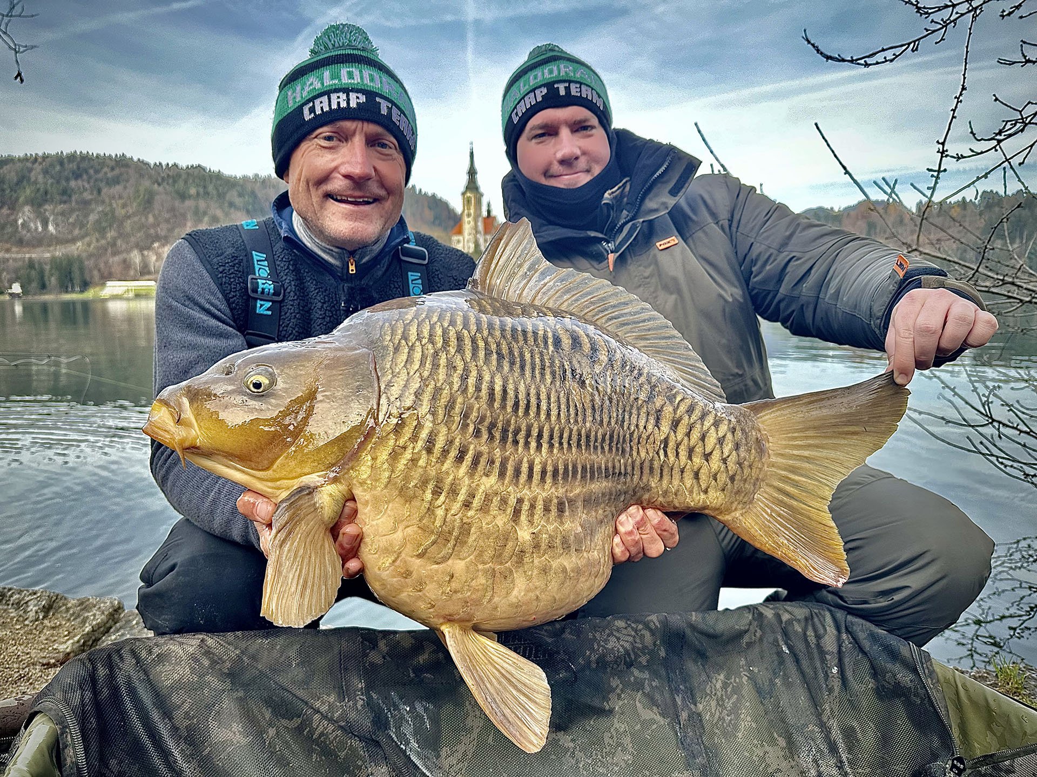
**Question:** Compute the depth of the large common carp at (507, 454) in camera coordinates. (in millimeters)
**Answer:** approx. 830 mm

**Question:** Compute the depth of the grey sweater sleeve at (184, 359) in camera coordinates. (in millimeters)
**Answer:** approx. 1158 mm

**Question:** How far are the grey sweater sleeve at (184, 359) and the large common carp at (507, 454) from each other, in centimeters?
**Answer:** approx. 60.5 cm

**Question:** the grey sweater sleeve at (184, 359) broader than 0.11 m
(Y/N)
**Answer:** Y

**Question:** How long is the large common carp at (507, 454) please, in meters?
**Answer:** approx. 0.821 m

